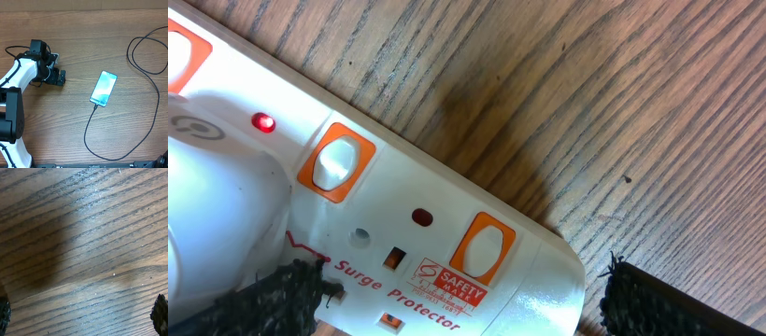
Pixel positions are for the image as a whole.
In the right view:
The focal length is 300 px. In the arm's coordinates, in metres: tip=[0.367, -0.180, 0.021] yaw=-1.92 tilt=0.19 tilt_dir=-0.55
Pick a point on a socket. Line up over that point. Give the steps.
Socket: pixel (447, 224)
Spot straight below the gripper: (463, 266)
Gap right in the image: about -0.005 m
Gap up in the image: about 0.014 m
Image right, in the arm's axes = (cos(yaw), sin(yaw)) = (cos(-1.92), sin(-1.92)) = (-0.342, -0.940)
Image up, in the arm's axes = (-sin(yaw), cos(yaw)) = (0.940, -0.342)
Move = gap right * image right + gap up * image up = -0.005 * (-0.342, -0.940) + 0.014 * (0.940, -0.342) = (0.015, 0.000) m
New position = tip + move = (0.367, -0.180) + (0.015, 0.000) = (0.382, -0.180) m
Length of the move = sqrt(0.015^2 + 0.000^2) = 0.015 m
Lined up to begin with (within 0.02 m)? 0.015 < 0.02, so yes
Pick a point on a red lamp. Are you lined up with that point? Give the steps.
Red lamp: pixel (264, 122)
Spot straight below the gripper: (463, 266)
Gap right in the image: about -0.060 m
Gap up in the image: about 0.047 m
Image right, in the arm's axes = (cos(yaw), sin(yaw)) = (cos(-1.92), sin(-1.92)) = (-0.342, -0.940)
Image up, in the arm's axes = (-sin(yaw), cos(yaw)) = (0.940, -0.342)
Move = gap right * image right + gap up * image up = -0.060 * (-0.342, -0.940) + 0.047 * (0.940, -0.342) = (0.065, 0.040) m
New position = tip + move = (0.367, -0.180) + (0.065, 0.040) = (0.432, -0.140) m
Length of the move = sqrt(0.065^2 + 0.040^2) = 0.076 m
Lined up (within 0.02 m)? 0.076 >= 0.02, so no
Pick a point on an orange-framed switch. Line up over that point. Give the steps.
Orange-framed switch: pixel (336, 160)
Spot straight below the gripper: (463, 266)
Gap right in the image: about -0.040 m
Gap up in the image: about 0.036 m
Image right, in the arm's axes = (cos(yaw), sin(yaw)) = (cos(-1.92), sin(-1.92)) = (-0.342, -0.940)
Image up, in the arm's axes = (-sin(yaw), cos(yaw)) = (0.940, -0.342)
Move = gap right * image right + gap up * image up = -0.040 * (-0.342, -0.940) + 0.036 * (0.940, -0.342) = (0.048, 0.025) m
New position = tip + move = (0.367, -0.180) + (0.048, 0.025) = (0.415, -0.155) m
Length of the move = sqrt(0.048^2 + 0.025^2) = 0.054 m
Lined up to begin with (within 0.02 m)? 0.054 >= 0.02, so no
